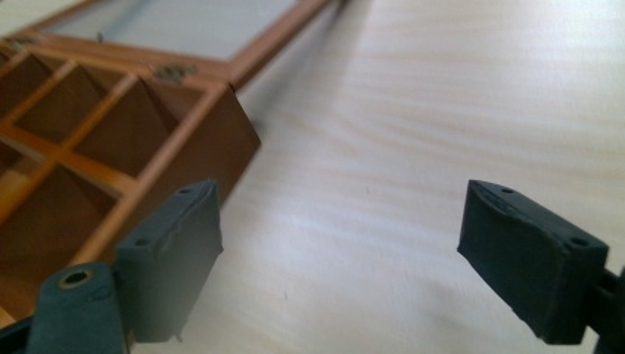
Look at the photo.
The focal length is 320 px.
What's the camera's distance to the spot at pixel <279, 322>?
The depth is 14.8 centimeters.
What's the camera's distance to the spot at pixel <556, 134>?
The depth is 16.4 centimeters.
What's the camera's distance to the spot at pixel <397, 90>?
The depth is 20.4 centimeters.
What's the camera's distance to the spot at pixel <285, 61>?
The depth is 24.5 centimeters.
What's the camera's distance to the spot at pixel <565, 177>?
The depth is 15.2 centimeters.
What's the camera's distance to the spot at pixel <42, 201>?
The depth is 15.3 centimeters.
How far does the camera sit from the spot at pixel <375, 160>?
The camera is 18.1 centimeters from the spot at pixel <375, 160>.
